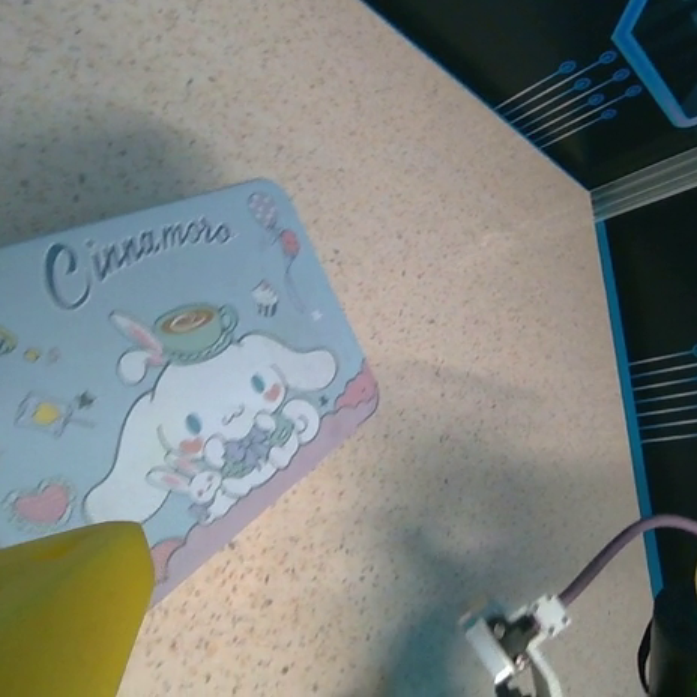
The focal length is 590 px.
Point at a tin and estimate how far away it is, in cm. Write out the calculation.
Position in the image: (144, 385)
Edges: (93, 224), (187, 575)
Size in pixels = √((187 − 93)² + (575 − 224)²) = 363 px
Actual size ≈ 13.2 cm
Depth = focal length × actual size / size in pixels = 590 × 13.2 / 363 = 21.5 cm
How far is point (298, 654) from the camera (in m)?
0.319
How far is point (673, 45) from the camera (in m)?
0.626
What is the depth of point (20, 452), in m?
0.178
